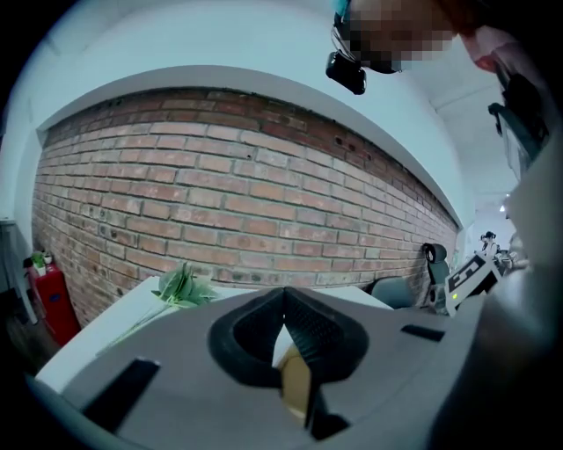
What's the z-distance of the spot at pixel (190, 148) from the camera (millimeters)? Number only.
Answer: 346
At what distance from the camera does the spot at pixel (337, 124) appear (millimeters)? Number only.
Answer: 472
how much farther is the spot at pixel (389, 290) compared to the spot at pixel (247, 279)
Report lengths in millimeters. Number only.
Answer: 112
i need the depth for the spot at pixel (369, 214)
Report lengths in millimeters. Number only.
Answer: 538
What's the length of the vector from the spot at pixel (190, 148) to the spot at pixel (369, 214) (millimeters)? Number only.
Answer: 743
In this image, is the spot at pixel (287, 122) over 200 millimeters away from the camera? Answer yes or no.
Answer: yes
Estimate, in the real 3D scene, the distance from the spot at pixel (337, 124) to the spot at pixel (389, 290). Report lengths in millimeters. Number only.
Answer: 829
